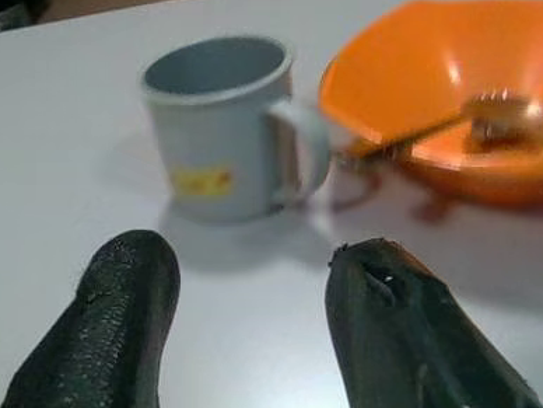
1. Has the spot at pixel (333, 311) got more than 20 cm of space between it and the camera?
No.
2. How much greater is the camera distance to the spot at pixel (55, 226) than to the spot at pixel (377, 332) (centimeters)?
The spot at pixel (55, 226) sits 26.2 cm further back.
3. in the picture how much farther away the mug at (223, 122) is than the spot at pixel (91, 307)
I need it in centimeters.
20.6 cm, approximately.
